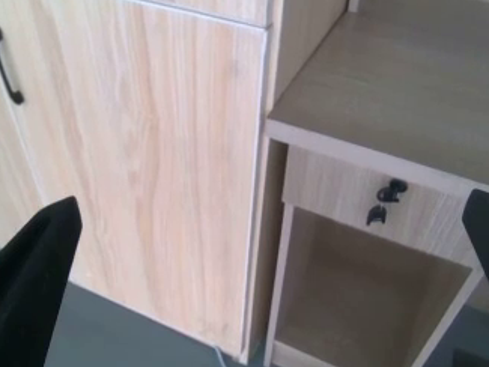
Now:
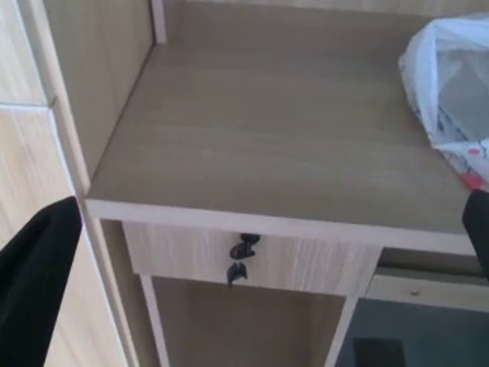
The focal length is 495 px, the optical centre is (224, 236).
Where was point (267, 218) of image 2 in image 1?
[422, 167]
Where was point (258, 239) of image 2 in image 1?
[405, 189]
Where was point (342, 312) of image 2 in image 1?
[460, 289]
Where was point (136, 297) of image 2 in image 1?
[274, 225]
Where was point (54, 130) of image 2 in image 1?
[263, 50]
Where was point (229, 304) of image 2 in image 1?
[341, 277]
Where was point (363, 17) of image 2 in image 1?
out of view
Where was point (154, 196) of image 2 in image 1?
[324, 128]
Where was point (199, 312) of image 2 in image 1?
[312, 276]
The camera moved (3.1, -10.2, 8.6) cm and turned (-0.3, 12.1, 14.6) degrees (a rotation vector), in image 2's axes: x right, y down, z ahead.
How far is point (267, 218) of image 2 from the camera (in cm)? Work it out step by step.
In image 1: (422, 167)
Lens distortion: small
With the camera's turn undone = (422, 167) rotated by (0.3, -12.1, -14.6) degrees = (287, 136)
Parallax in y = 136 − 218 = -82 px
Pixels from centre = 136 − 236 = -100 px
Depth = (focal length × move down − pixels from centre × move ahead) ÷ parallax = (495 × (-10.2) − (-100) × 8.6) ÷ (-82) = (-5049 − (-860)) ÷ (-82) = -4189 ÷ (-82) = 51.1 cm
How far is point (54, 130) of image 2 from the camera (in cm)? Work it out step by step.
In image 1: (263, 50)
Lens distortion: small
With the camera's turn undone = (263, 50) rotated by (0.3, -12.1, -14.6) degrees = (109, 54)
Parallax in y = 54 − 130 = -76 px
Pixels from centre = 54 − 236 = -182 px
Depth = (focal length × move down − pixels from centre × move ahead) ÷ parallax = (495 × (-10.2) − (-182) × 8.6) ÷ (-76) = (-5049 − (-1565.2)) ÷ (-76) = -3483.8 ÷ (-76) = 45.8 cm
